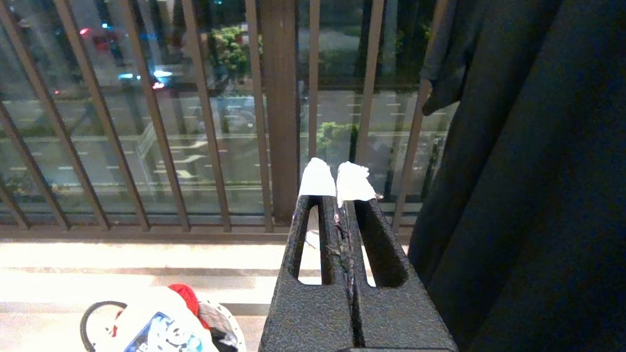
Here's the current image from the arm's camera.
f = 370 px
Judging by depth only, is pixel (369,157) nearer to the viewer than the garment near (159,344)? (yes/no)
No

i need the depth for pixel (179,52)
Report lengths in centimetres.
84.4 centimetres

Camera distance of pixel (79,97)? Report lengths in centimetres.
91.9 centimetres

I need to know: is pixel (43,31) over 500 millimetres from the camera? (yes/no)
Yes

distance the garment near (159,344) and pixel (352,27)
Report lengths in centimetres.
78.1 centimetres

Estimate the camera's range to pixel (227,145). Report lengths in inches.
39.9 inches

